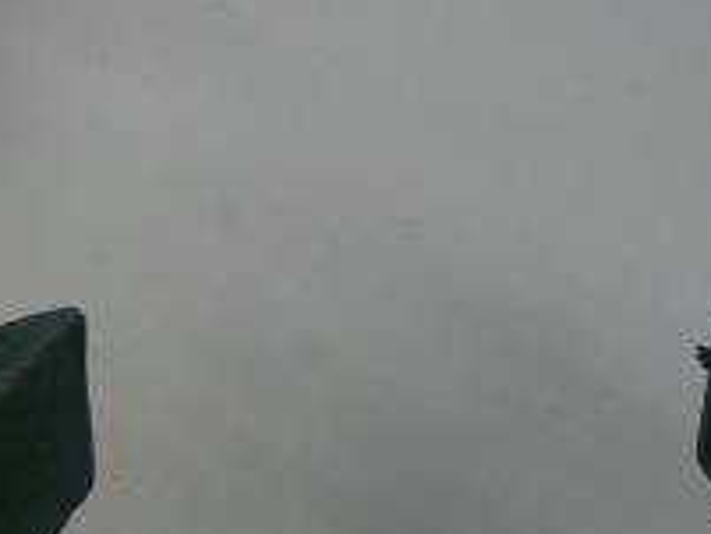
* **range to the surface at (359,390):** 18 centimetres
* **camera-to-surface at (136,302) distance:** 19 centimetres
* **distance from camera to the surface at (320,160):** 21 centimetres
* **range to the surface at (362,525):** 16 centimetres
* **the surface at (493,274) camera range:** 19 centimetres
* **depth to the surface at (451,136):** 21 centimetres
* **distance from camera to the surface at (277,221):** 20 centimetres
